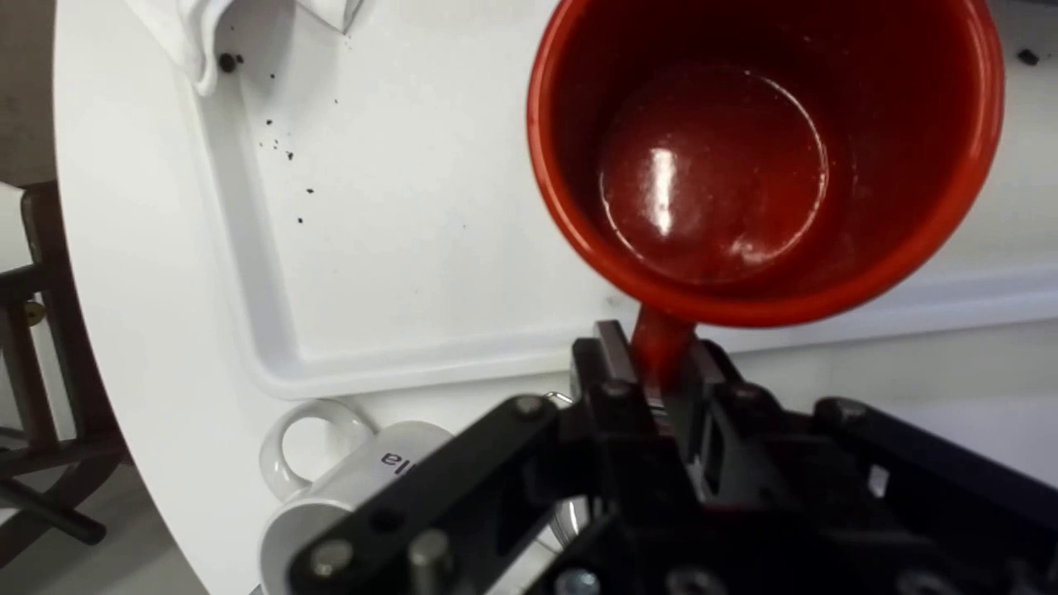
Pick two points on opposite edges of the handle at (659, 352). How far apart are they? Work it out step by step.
Physical size ≈ 1.3 cm
Edges: (632, 341), (679, 361)
Apparent size = sqrt((679 - 632)^2 + (361 - 341)^2) = 51 px
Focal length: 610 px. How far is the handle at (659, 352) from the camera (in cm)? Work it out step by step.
Distance = focal length * physical size / apparent size = 610 * 1.3 / 51 = 15.5 cm
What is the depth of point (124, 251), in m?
0.40
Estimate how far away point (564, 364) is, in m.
0.30
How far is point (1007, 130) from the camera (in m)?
0.26
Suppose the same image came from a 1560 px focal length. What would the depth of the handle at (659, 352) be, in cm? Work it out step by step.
Distance = focal length * physical size / apparent size = 1560 * 1.3 / 51 = 39.8 cm
